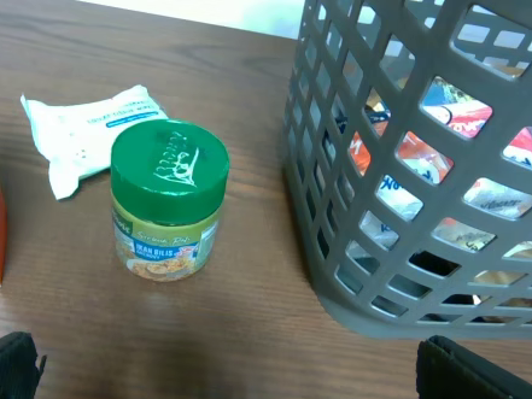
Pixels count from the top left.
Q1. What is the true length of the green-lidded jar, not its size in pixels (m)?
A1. 0.10 m

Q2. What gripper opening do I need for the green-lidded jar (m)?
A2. 0.06 m

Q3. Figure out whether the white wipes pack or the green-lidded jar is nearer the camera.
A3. the green-lidded jar

